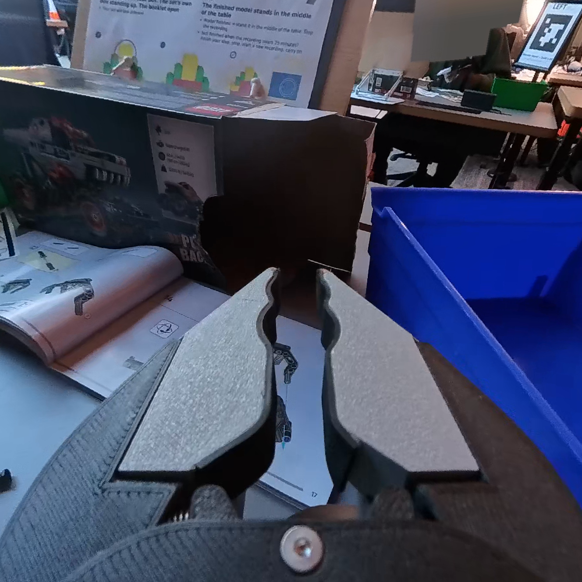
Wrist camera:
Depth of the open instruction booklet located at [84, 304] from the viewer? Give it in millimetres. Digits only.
250
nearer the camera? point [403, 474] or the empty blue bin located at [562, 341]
point [403, 474]
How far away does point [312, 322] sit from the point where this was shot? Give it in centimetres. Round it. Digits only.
29
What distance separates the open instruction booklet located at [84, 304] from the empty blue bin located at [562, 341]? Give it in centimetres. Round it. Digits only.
38
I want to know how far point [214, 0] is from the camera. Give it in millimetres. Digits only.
378
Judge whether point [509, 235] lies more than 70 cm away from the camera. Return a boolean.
false
